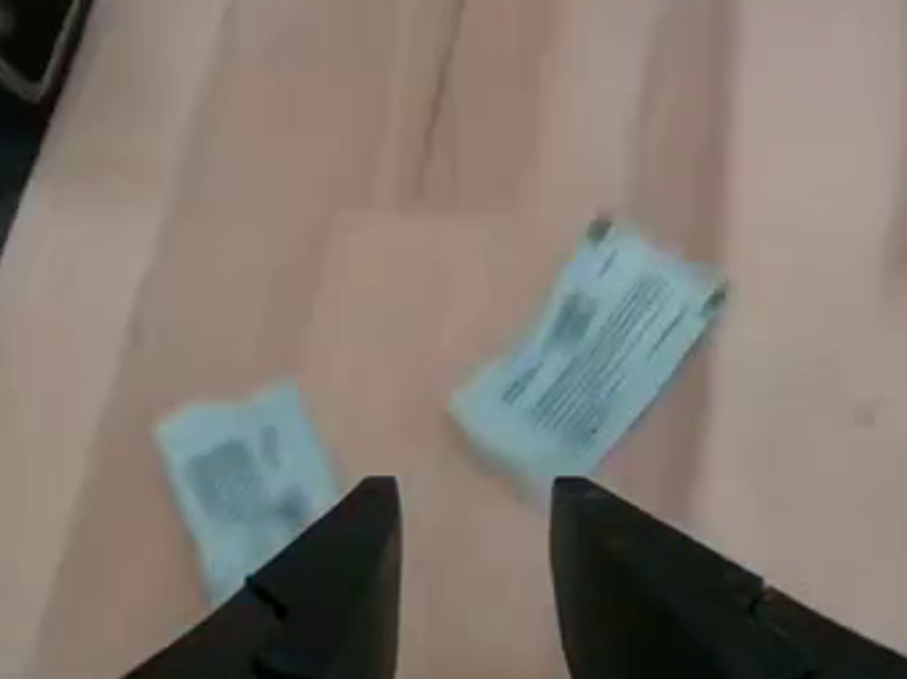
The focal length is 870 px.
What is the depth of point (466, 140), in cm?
21.6
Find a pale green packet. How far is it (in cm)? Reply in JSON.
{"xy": [250, 469], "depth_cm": 19.9}
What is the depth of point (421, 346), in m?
0.201
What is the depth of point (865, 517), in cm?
17.0
